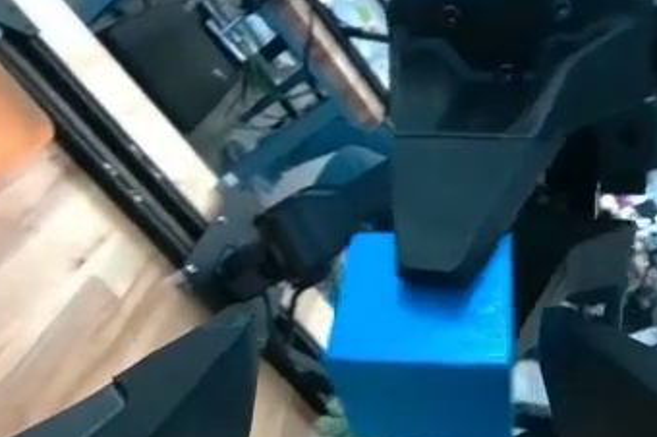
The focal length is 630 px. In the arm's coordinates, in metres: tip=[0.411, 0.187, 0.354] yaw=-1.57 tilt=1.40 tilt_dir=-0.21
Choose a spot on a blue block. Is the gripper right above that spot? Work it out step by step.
Blue block: pixel (422, 339)
Where the gripper would land: (411, 337)
Offset right in the picture ≈ -0.002 m
Offset up in the picture ≈ -0.004 m
Picture right, in the arm's axes = (cos(yaw), sin(yaw)) = (cos(-1.57), sin(-1.57)) = (0.001, -1.000)
Picture up, in the arm's axes = (-sin(yaw), cos(yaw)) = (1.000, 0.001)
Move = offset right * picture right + offset up * picture up = -0.002 * (0.001, -1.000) + (-0.004) * (1.000, 0.001) = (-0.004, 0.002) m
Goal = tip + move = (0.411, 0.187) + (-0.004, 0.002) = (0.407, 0.189) m
Length of the move = sqrt((-0.004)^2 + 0.002^2) = 0.004 m
Lined up (within 0.02 m)? 0.004 < 0.02, so yes
